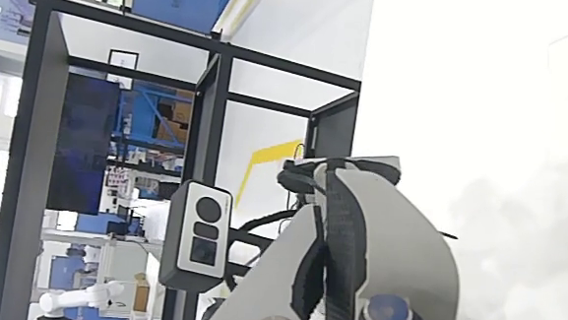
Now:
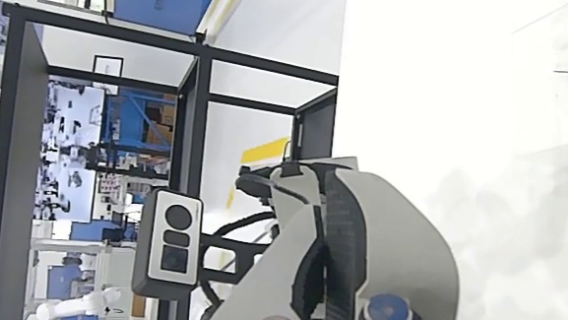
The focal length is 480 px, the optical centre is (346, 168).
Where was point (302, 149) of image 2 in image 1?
[315, 151]
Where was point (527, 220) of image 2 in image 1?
[553, 231]
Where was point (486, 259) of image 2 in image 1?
[509, 269]
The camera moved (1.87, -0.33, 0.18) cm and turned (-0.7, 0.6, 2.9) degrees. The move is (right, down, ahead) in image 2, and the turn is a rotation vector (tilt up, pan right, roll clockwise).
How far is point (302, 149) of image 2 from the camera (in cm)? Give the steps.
In image 1: (315, 151)
Lens distortion: small
With the camera's turn undone = (315, 151) rotated by (0.7, -0.6, -2.9) degrees = (309, 147)
Disparity in x = 309 - 302 = 7 px, too small to triangulate
Estimated depth ≈ 130.5 cm
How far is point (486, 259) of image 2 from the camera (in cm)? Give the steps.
In image 1: (509, 269)
Lens distortion: small
With the camera's turn undone = (509, 269) rotated by (0.7, -0.6, -2.9) degrees = (508, 254)
Disparity in x = 508 - 486 = 22 px
Pixels from centre = 508 - 346 = 162 px
Depth = (focal length × move right - pixels from centre × move ahead) / disparity = (480 × 1.87 - 162 × 0.18) / 22 = (897.6 - 29.16) / 22 = 868.44 / 22 = 39.5 cm
